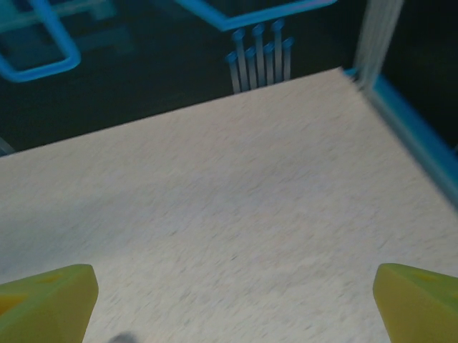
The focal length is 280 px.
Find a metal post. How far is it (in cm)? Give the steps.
Location: (376, 43)
Opposite edges: (359, 37), (388, 46)
Span in pixels = sqrt((388 - 359)**2 + (46 - 37)**2) = 30 px
Real span ~ 5.8 cm
Depth = focal length * real span / span in pixels = 280 * 5.8 / 30 = 54.1 cm
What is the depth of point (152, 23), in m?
0.459
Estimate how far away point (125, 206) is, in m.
0.473
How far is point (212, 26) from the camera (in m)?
0.481
